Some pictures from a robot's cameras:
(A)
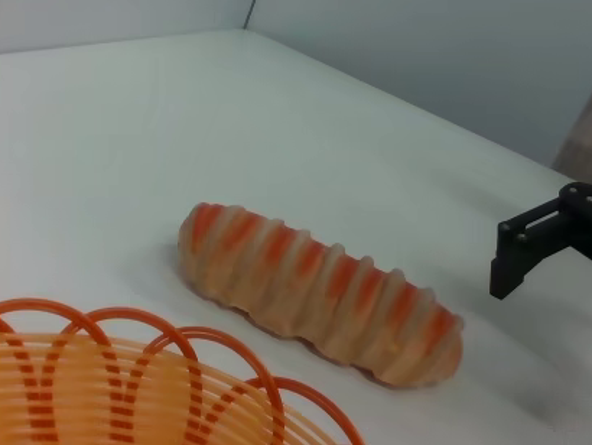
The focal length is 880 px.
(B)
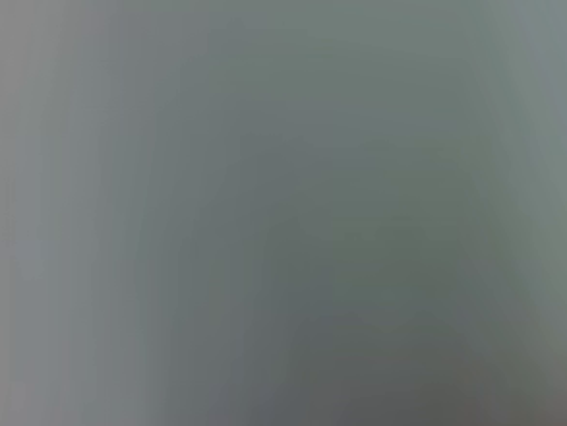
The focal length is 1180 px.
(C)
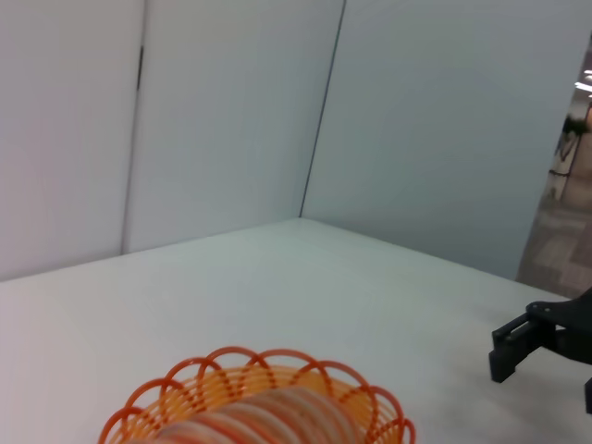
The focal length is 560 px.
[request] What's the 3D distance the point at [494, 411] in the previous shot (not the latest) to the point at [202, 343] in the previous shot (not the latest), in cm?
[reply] 7.3 centimetres
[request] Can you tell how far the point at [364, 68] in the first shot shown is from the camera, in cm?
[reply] 92.8 centimetres
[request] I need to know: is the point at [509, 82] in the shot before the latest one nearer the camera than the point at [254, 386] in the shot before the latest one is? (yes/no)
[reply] no
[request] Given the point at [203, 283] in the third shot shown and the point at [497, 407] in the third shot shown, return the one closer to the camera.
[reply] the point at [497, 407] in the third shot shown
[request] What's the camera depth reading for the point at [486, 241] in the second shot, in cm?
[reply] 27.9 centimetres
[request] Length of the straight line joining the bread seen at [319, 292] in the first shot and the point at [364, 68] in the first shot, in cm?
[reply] 58.3 centimetres
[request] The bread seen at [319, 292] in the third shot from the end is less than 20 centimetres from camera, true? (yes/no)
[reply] no
